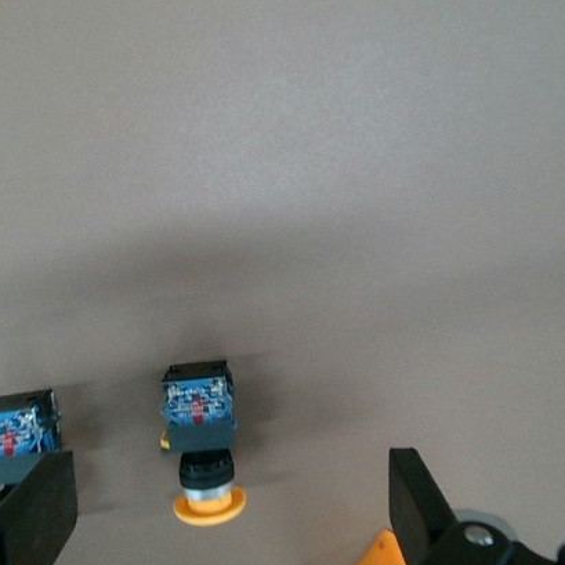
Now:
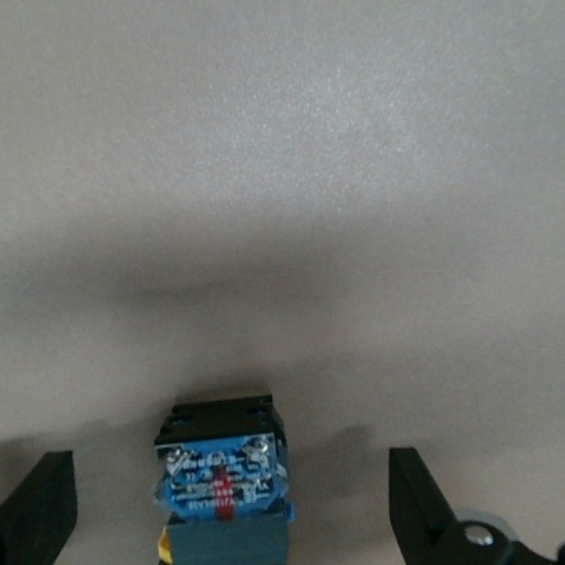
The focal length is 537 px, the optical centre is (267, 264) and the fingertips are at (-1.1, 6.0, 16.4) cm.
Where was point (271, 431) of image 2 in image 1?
[224, 376]
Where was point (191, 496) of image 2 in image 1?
[180, 410]
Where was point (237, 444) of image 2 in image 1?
[206, 382]
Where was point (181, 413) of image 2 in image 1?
[175, 368]
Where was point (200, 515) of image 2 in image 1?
[185, 421]
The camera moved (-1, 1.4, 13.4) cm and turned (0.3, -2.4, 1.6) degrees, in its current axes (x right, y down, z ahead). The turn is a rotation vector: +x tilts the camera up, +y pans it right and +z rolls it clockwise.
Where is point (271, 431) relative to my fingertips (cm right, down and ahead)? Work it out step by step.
In image 1: (224, 376)
Lens distortion: small
With the camera's turn undone = (224, 376) rotated by (-0.3, 2.4, -1.6) degrees = (250, 380)
Shift in y = 380 - 431 = -51 px
Pixels from centre = 380 - 264 = 116 px
Depth = (focal length × move down - pixels from centre × move ahead) / shift = (537 × 1.4 - 116 × 13.4) / (-51) = (751.8 - 1554.4) / (-51) = -802.6 / (-51) = 15.7 cm
Right of the camera = (x - centre x) × depth / focal length = (271 - 267) × 15.7 / 537 = 0.1 cm
Down from the camera = (y - centre y) × depth / focal length = (431 - 264) × 15.7 / 537 = 4.9 cm
From the fingertips = (right, down, depth) - fingertips = (0.1, 4.9, 15.7) - (-1.1, 6.0, 16.4) = (1.2, -1.1, -0.7) cm
Would closing now pinch that exact spot? maybe
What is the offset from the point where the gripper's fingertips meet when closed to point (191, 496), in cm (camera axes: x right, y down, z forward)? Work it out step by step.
In image 1: (180, 410)
Lens distortion: small
With the camera's turn undone = (180, 410) rotated by (-0.3, 2.4, -1.6) degrees = (207, 414)
Shift in y = 414 - 496 = -82 px
Pixels from centre = 414 - 264 = 150 px
Depth = (focal length × move down - pixels from centre × move ahead) / shift = (537 × 1.4 - 150 × 13.4) / (-82) = (751.8 - 2010) / (-82) = -1258.2 / (-82) = 15.3 cm
Right of the camera = (x - centre x) × depth / focal length = (191 - 267) × 15.3 / 537 = -2.2 cm
Down from the camera = (y - centre y) × depth / focal length = (496 - 264) × 15.3 / 537 = 6.6 cm
From the fingertips = (right, down, depth) - fingertips = (-2.2, 6.6, 15.3) - (-1.1, 6.0, 16.4) = (-1.1, 0.6, -1.1) cm
Would closing now pinch that exact spot? yes
